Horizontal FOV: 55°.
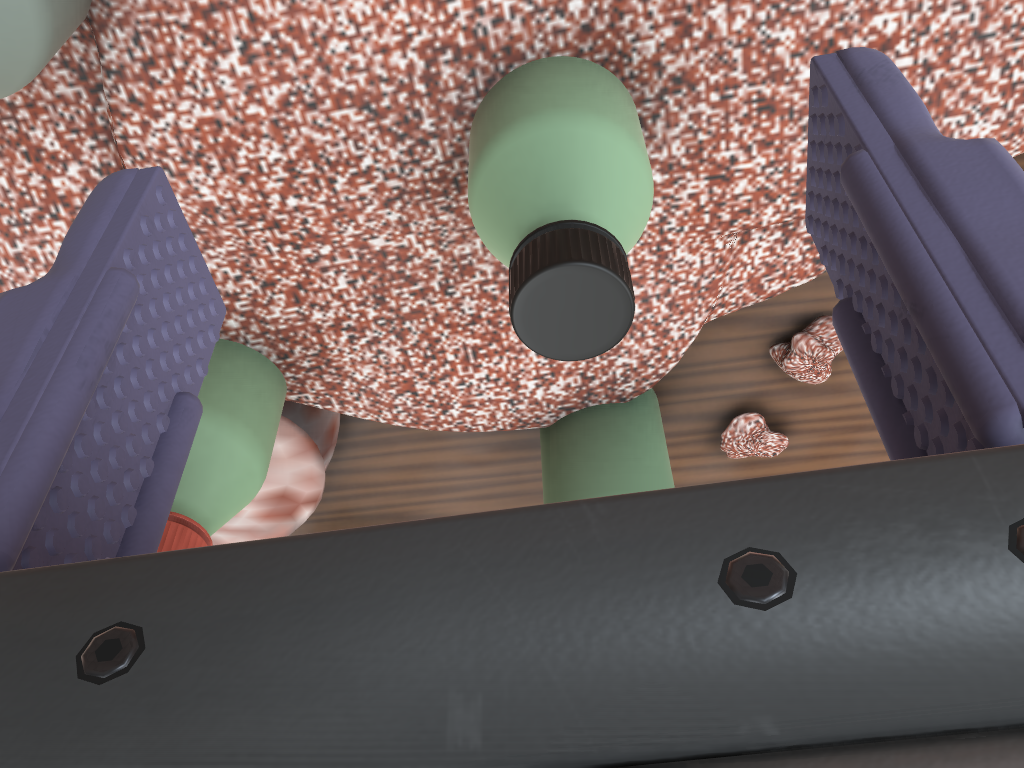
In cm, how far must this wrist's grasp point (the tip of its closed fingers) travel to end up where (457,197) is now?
16.6

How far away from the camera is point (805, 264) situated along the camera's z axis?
36.1 cm

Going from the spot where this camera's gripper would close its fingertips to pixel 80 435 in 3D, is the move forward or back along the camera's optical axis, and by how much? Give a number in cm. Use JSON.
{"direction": "back", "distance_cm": 3.7}

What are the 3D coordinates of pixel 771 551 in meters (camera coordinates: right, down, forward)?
(0.017, 0.011, 0.063)

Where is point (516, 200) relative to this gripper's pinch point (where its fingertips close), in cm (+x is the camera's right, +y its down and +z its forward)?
(0.4, -1.8, 9.9)

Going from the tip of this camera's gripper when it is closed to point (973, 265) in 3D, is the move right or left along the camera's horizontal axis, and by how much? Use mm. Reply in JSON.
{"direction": "right", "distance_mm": 49}

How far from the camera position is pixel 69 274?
124 millimetres

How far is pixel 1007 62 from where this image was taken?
0.288 m

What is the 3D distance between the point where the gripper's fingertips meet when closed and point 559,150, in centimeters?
10.5

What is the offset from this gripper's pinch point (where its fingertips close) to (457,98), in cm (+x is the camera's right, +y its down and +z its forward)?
(-1.3, -5.4, 13.6)

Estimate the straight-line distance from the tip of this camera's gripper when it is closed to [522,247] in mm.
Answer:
89

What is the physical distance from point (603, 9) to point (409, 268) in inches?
4.28

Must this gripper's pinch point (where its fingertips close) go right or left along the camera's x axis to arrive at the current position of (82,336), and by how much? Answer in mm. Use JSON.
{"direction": "left", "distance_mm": 48}

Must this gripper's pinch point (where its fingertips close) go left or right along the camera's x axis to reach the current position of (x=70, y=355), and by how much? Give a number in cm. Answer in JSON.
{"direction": "left", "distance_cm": 4.8}

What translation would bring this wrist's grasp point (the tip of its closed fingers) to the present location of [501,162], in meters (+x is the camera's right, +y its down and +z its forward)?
(0.000, -0.029, 0.105)

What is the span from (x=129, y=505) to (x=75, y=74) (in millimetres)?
220

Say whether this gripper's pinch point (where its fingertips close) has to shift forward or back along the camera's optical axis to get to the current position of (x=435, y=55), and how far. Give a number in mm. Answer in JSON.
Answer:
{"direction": "forward", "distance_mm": 126}

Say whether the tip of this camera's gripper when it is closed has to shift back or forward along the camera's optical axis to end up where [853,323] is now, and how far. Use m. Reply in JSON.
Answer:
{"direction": "back", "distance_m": 0.023}

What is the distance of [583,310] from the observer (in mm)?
231

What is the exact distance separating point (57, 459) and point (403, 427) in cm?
33.0
